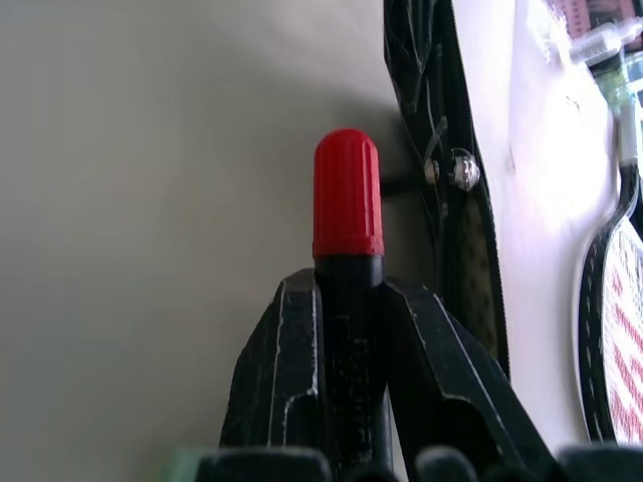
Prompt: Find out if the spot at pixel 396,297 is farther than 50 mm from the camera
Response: Yes

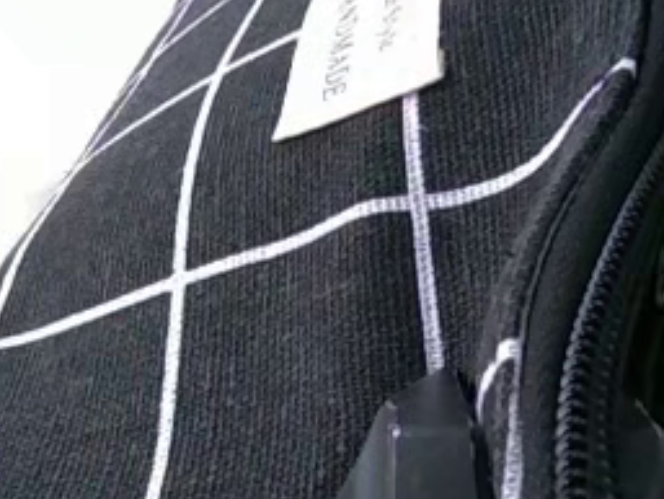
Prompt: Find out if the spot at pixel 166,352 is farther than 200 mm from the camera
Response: No

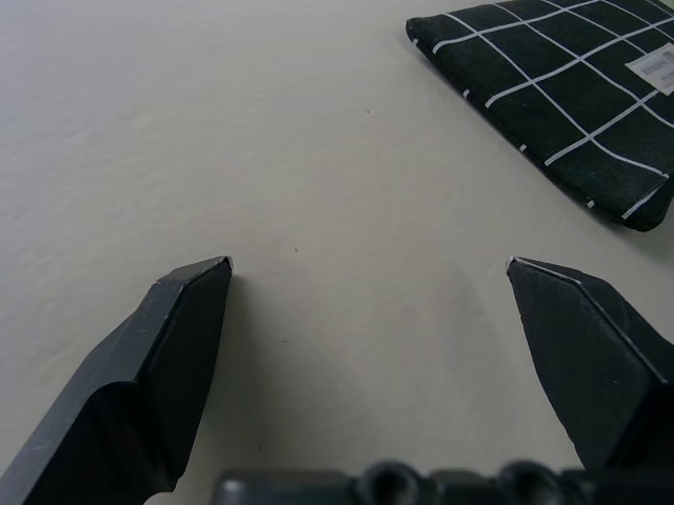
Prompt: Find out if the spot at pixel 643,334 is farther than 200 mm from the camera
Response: No

